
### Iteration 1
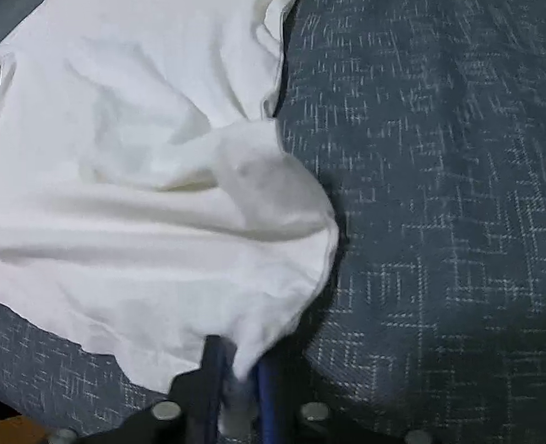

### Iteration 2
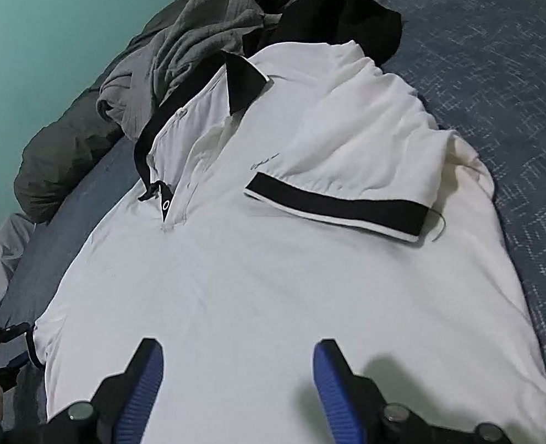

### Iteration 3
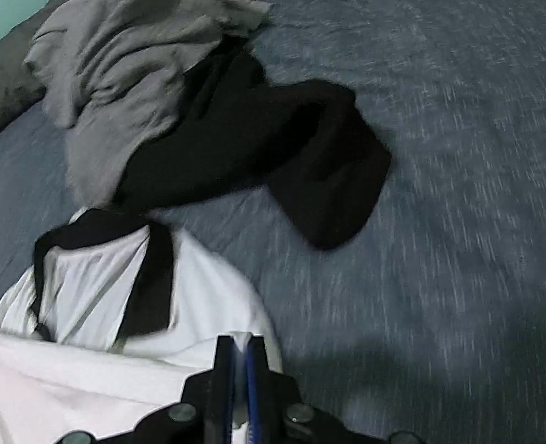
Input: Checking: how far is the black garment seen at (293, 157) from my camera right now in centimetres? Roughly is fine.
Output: Approx. 25 cm.
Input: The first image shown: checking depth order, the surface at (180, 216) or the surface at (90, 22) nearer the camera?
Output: The surface at (180, 216).
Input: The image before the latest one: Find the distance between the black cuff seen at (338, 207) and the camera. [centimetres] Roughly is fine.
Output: Approx. 19 cm.
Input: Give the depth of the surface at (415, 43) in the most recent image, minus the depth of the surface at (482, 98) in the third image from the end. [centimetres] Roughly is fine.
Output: 16 cm.
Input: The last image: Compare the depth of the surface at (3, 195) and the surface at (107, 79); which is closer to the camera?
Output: The surface at (107, 79).
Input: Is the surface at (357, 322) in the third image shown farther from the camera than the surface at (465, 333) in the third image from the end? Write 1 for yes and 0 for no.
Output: 1
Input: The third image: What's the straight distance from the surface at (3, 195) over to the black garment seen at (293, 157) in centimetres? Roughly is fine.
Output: Approx. 63 cm.
